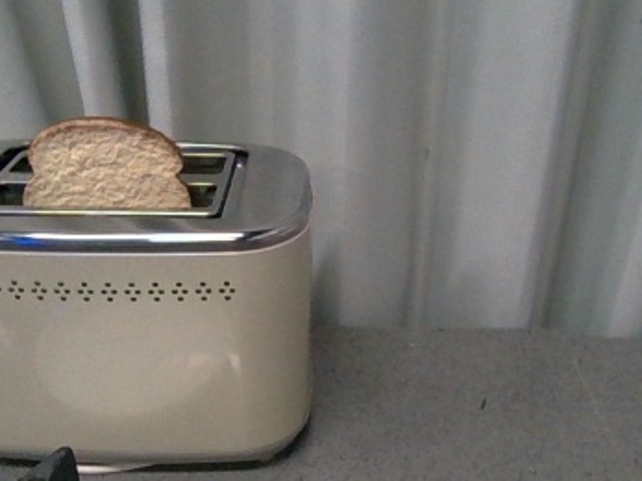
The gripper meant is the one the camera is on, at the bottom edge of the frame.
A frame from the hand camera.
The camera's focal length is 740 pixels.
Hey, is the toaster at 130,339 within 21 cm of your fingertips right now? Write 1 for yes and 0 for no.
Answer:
0
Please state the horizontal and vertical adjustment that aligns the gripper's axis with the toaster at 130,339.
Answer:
Left by 11.3 cm, then down by 16.7 cm
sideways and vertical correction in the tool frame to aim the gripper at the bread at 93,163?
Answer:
Left by 13.7 cm, then down by 7.9 cm
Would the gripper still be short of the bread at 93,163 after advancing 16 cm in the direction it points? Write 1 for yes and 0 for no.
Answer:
1
